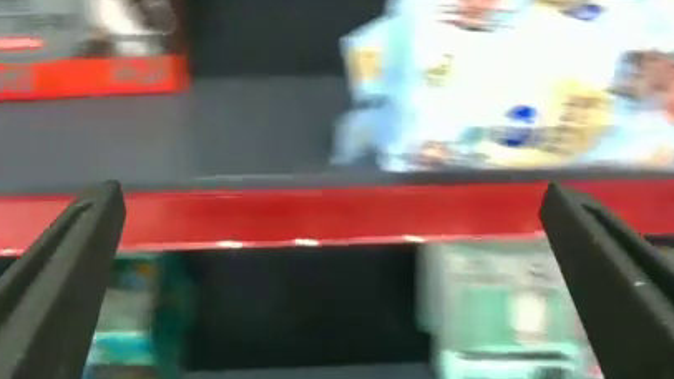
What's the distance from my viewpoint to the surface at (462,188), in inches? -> 14.5 inches
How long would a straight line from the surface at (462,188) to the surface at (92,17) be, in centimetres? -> 28.1 centimetres
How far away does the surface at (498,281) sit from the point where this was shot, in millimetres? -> 693 millimetres
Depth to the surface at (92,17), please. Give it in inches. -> 14.8 inches
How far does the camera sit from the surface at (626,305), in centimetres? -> 10.0 centimetres
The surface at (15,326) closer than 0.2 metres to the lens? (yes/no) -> yes
